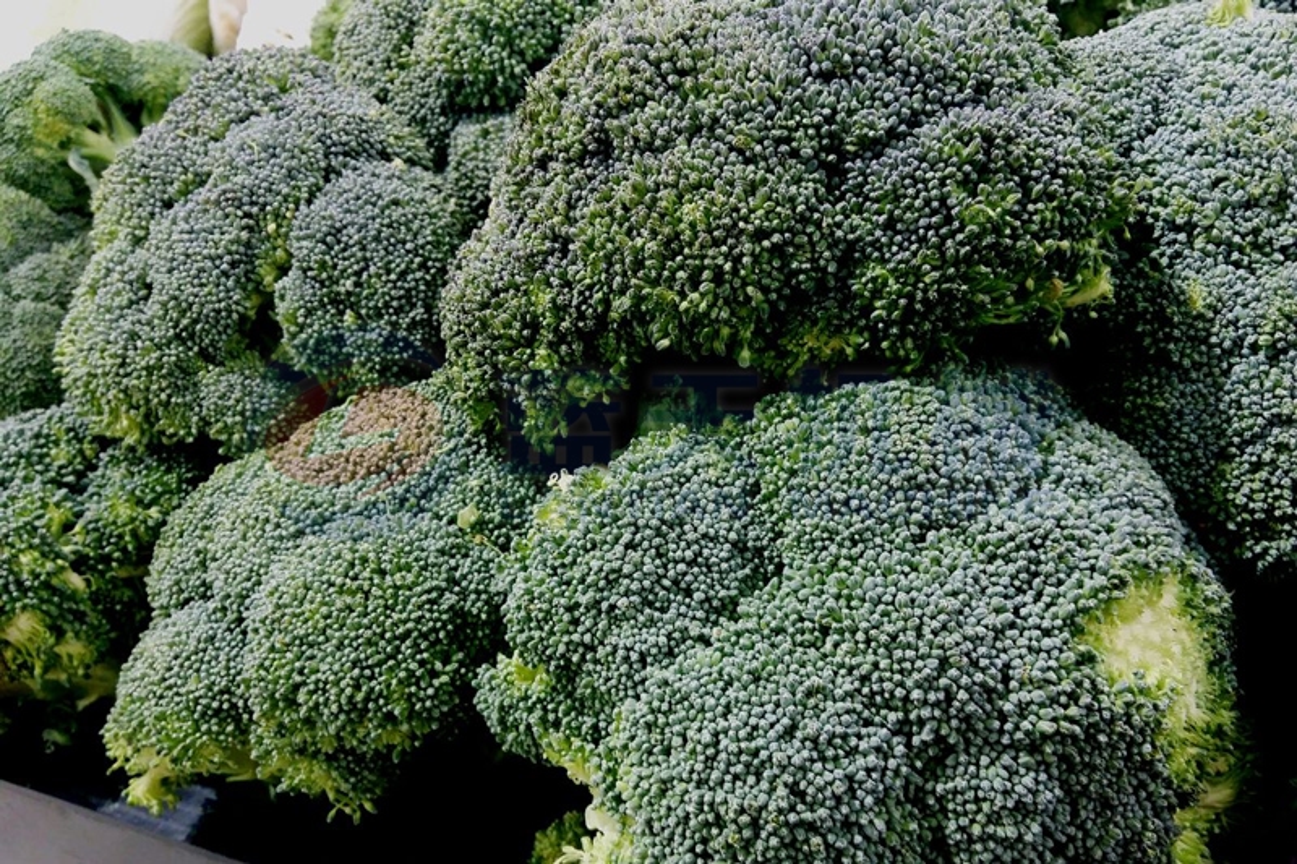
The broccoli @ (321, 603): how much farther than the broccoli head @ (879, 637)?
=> Approximately 48 mm.
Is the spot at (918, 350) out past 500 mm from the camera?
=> no
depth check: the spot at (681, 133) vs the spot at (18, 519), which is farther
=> The more distant is the spot at (18, 519).
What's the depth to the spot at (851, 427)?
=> Roughly 317 mm.
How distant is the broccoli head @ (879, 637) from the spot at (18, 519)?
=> Approximately 246 mm.
